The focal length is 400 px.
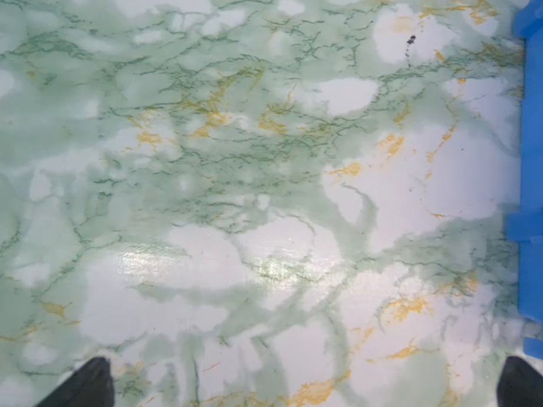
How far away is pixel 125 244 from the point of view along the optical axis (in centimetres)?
23.0

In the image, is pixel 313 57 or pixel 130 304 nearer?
pixel 130 304

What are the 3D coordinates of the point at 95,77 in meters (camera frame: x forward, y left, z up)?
(0.237, 0.104, 0.072)

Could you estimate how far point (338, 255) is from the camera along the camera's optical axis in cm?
23.8

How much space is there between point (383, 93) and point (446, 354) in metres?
0.153

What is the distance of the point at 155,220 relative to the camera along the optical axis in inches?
9.15

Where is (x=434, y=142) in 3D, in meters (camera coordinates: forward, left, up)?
(0.250, -0.108, 0.038)

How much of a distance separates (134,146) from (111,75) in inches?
1.73

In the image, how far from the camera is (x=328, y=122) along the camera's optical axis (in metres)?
0.245

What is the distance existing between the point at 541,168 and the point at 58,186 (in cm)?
28.4

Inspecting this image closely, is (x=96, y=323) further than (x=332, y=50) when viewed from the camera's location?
No

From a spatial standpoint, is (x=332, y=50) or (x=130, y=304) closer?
(x=130, y=304)

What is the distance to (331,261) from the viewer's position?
0.237 meters

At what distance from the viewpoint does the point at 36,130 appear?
0.762 feet

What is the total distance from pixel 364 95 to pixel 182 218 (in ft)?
0.440

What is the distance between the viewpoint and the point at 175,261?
0.231 m

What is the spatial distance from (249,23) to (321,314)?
174 mm

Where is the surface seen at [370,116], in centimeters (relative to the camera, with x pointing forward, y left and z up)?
(24.8, -6.5, 5.3)

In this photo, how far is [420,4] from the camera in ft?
0.848

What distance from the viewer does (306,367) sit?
0.757 feet

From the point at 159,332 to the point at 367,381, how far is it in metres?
0.118
